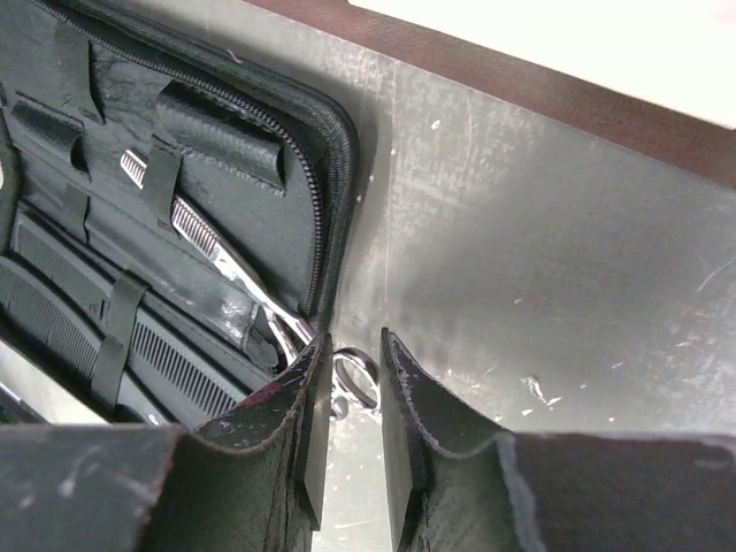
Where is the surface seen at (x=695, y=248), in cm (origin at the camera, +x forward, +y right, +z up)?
(10.5, 7.7, 0.7)

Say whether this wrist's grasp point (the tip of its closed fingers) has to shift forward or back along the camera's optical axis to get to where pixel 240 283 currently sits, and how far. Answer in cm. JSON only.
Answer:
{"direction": "forward", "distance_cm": 3.1}

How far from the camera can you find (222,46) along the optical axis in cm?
15.1

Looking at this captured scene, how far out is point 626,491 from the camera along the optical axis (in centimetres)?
3.1

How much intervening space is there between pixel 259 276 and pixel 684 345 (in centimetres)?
14.0

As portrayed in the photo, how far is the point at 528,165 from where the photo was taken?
117 mm

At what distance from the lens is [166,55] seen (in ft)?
0.481

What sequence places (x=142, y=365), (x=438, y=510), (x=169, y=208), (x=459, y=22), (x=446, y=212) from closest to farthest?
(x=438, y=510) → (x=459, y=22) → (x=446, y=212) → (x=169, y=208) → (x=142, y=365)

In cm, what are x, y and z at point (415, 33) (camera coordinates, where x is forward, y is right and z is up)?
(11.6, 1.2, 6.4)

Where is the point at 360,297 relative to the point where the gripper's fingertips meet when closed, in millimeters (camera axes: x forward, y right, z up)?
(17, 1, 14)

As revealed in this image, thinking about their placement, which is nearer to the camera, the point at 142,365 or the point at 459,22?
the point at 459,22

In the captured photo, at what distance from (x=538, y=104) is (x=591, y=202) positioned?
0.091 ft

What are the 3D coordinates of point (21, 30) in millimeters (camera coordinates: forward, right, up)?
(190, -148, 106)

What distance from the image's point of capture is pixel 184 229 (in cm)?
18.4

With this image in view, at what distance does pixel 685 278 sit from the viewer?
0.108 m

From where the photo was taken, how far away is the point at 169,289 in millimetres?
218

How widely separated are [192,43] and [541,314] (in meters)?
0.141

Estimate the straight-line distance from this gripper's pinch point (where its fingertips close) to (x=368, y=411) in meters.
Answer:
0.054

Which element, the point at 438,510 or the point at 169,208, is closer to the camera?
the point at 438,510

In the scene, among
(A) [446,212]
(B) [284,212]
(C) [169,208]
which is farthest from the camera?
(C) [169,208]

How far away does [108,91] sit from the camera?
179mm

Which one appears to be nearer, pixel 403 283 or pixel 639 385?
pixel 639 385

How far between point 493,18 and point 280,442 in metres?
0.099

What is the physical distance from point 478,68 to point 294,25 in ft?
0.196

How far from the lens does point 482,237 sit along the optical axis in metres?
0.132

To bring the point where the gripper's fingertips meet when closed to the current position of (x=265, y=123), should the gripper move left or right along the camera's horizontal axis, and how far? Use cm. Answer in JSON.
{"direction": "left", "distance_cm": 2.8}

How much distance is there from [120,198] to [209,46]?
0.100m
